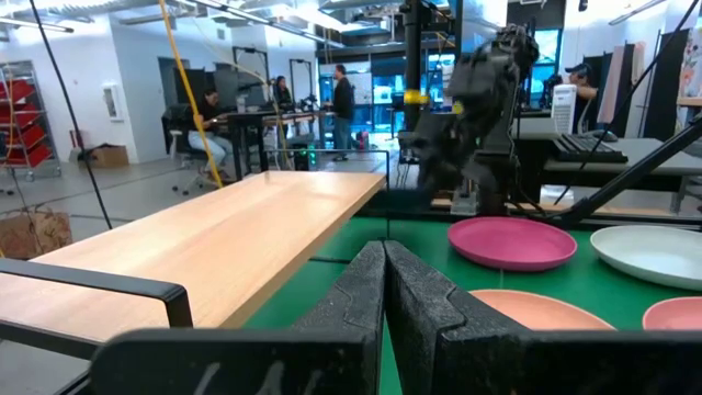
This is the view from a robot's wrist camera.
the spot at pixel <491, 200> depth value (meters) = 0.726
the spot at pixel <287, 316> depth value (meters) = 0.440
the spot at pixel <154, 308> depth value (meters) = 0.219
the spot at pixel <251, 275> depth value (meters) = 0.250
the spot at pixel <258, 25> depth value (meters) = 5.104
the spot at pixel <388, 53> depth value (meters) = 4.764
